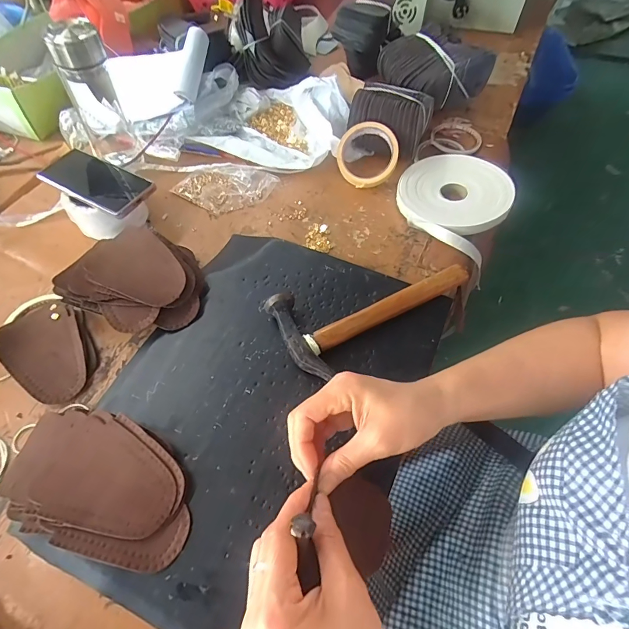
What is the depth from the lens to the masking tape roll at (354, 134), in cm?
58.7
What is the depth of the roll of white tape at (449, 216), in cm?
55.2
